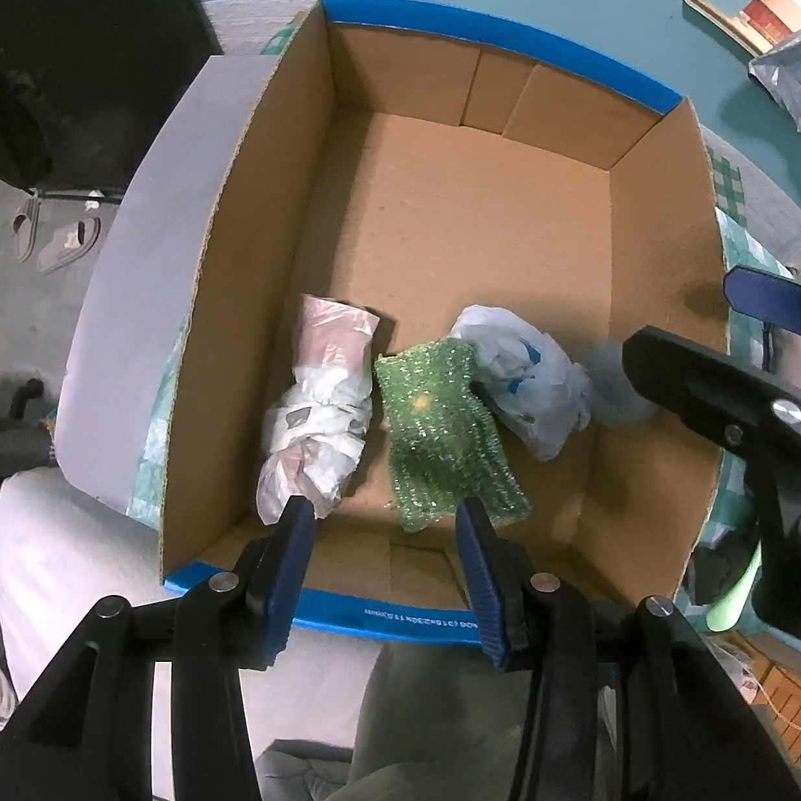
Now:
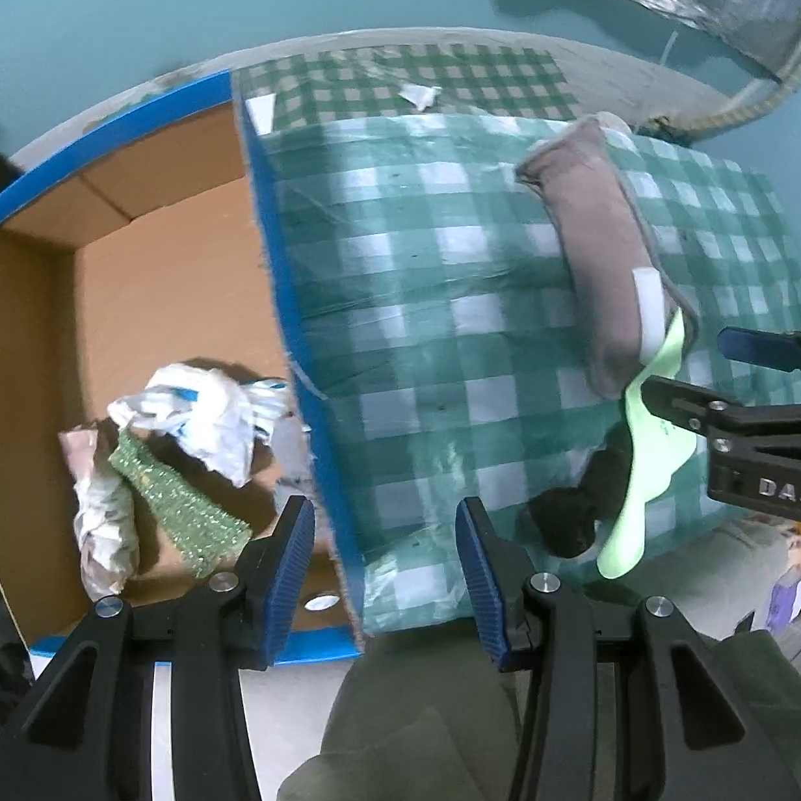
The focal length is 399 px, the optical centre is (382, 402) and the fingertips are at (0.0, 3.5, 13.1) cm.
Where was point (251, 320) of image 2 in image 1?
[569, 305]
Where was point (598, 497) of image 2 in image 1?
[732, 564]
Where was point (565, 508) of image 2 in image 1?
[713, 566]
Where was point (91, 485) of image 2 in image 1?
[346, 381]
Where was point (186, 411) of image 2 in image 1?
[528, 369]
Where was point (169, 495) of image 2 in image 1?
[457, 436]
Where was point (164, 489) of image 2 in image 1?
[455, 427]
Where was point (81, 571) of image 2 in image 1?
[260, 479]
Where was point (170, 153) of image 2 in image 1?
[568, 104]
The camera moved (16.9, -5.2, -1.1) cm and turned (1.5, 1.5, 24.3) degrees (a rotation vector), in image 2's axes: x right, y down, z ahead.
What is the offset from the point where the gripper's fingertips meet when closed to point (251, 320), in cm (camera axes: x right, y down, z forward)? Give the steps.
Same point in image 1: (569, 305)
Lens distortion: too large to triangulate
Depth: about 25.6 cm
Right of the camera: about -8.8 cm
Down from the camera: about -5.6 cm
From the fingertips = (right, down, depth) - fingertips = (-8.8, -5.6, 25.6) - (0.0, 3.5, 13.1) = (-8.8, -9.1, 12.5) cm
Between the fingers? no
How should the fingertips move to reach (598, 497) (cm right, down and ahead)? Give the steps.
Same point in image 1: (732, 564)
Lens distortion: too large to triangulate
Depth: about 22.4 cm
Right of the camera: about 13.9 cm
Down from the camera: about 6.1 cm
From the fingertips = (right, down, depth) - fingertips = (13.9, 6.1, 22.4) - (0.0, 3.5, 13.1) = (13.9, 2.6, 9.3) cm
Between the fingers? no
